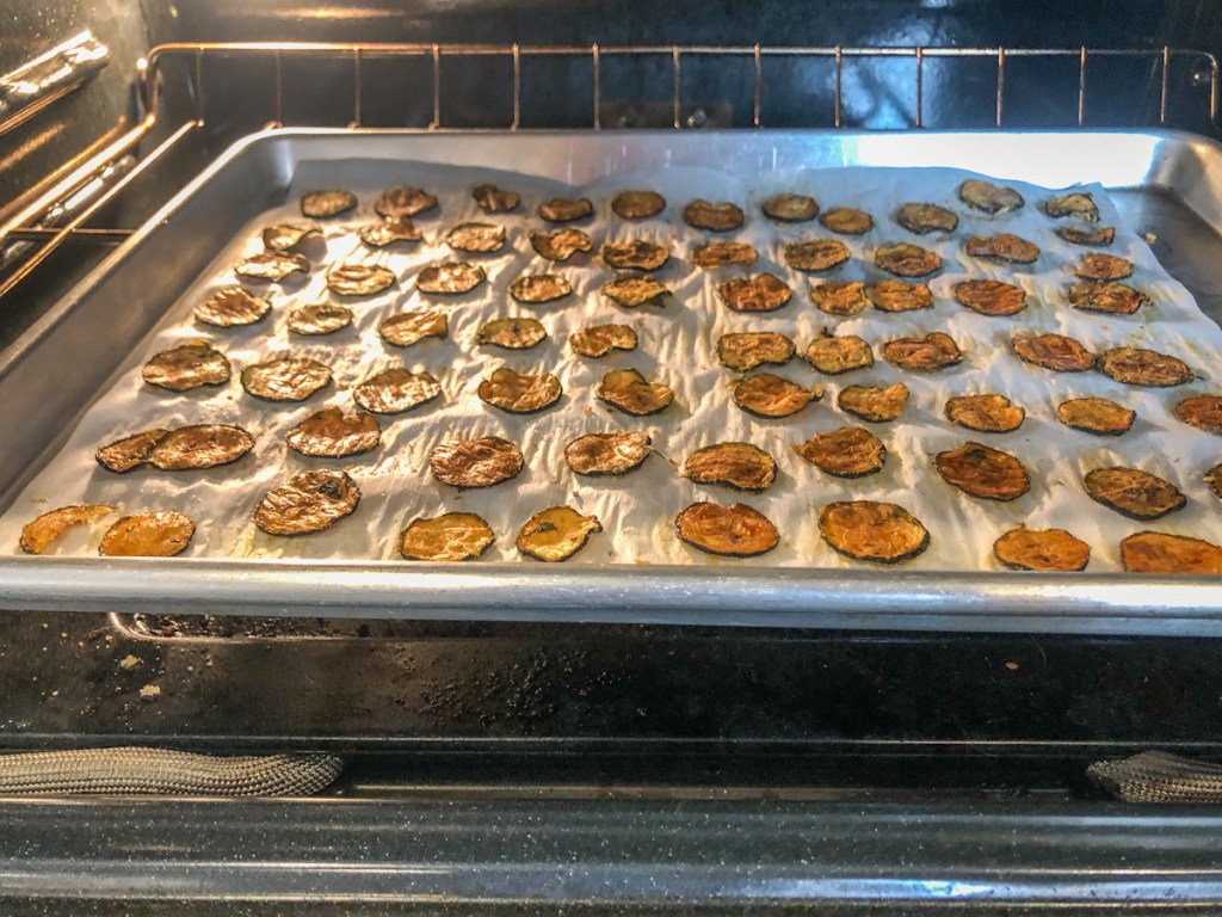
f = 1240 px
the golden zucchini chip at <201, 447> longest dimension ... 0.04 m
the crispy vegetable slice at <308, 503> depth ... 0.45 m
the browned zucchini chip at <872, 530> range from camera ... 0.43 m
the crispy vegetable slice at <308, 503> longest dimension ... 0.04 m
